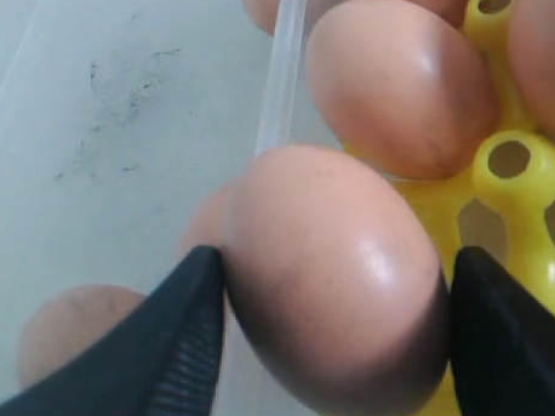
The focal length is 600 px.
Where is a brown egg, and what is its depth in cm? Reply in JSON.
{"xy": [339, 296], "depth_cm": 9.9}
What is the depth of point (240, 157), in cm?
23.6
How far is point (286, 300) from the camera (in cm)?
10.1
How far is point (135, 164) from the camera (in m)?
0.265
